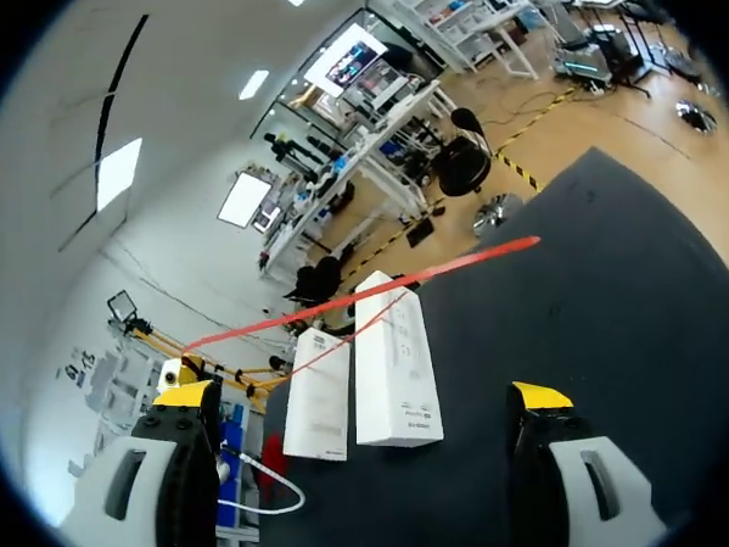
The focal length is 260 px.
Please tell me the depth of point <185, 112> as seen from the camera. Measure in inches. 83.0 inches
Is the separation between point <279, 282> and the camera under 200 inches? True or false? True
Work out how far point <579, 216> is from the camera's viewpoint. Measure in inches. 10.9 inches
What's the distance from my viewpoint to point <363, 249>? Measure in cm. 263.6 centimeters
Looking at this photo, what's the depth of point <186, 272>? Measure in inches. 97.7 inches
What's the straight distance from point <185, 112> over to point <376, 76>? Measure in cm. 238.0 centimeters
